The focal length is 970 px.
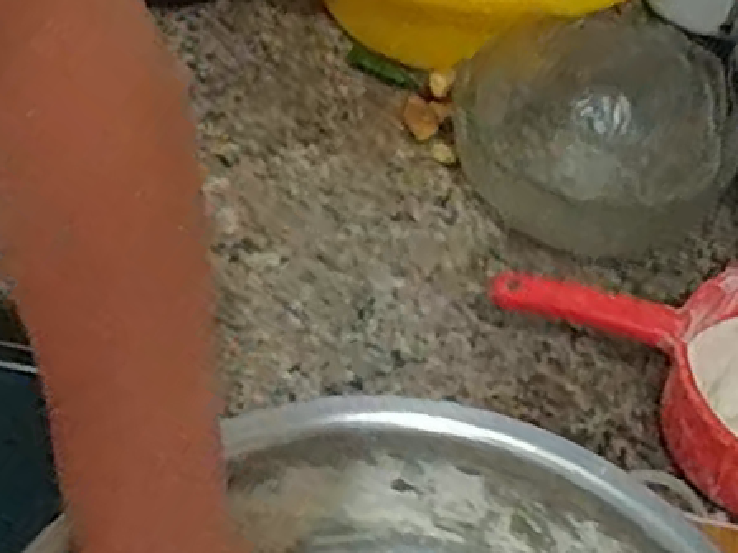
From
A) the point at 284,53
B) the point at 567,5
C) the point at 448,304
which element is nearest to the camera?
the point at 448,304

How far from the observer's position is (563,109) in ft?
2.457

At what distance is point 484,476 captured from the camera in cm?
45.4

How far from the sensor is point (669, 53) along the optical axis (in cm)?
72.3

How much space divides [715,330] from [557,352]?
0.098m

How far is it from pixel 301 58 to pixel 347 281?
0.835 ft

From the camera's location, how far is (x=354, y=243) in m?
0.674

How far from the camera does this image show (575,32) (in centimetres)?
73.3

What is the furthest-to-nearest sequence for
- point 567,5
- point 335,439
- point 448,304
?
point 567,5 → point 448,304 → point 335,439

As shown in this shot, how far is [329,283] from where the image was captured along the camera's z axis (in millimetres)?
644

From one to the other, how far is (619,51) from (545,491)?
40.9cm

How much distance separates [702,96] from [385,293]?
28.7 cm

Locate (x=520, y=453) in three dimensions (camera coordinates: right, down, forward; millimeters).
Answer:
(71, 82, 446)

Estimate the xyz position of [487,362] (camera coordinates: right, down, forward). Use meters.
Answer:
(0.076, 0.054, 0.609)

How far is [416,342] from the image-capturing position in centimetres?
61.1

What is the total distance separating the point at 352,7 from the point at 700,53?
0.908 ft

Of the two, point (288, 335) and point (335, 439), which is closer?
point (335, 439)

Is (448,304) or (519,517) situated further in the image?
(448,304)

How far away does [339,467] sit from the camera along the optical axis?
457 millimetres

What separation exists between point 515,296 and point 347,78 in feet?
0.979

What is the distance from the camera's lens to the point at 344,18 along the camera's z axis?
0.811m

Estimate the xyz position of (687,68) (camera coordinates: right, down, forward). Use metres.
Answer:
(0.239, -0.156, 0.716)

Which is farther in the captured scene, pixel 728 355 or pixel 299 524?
pixel 728 355
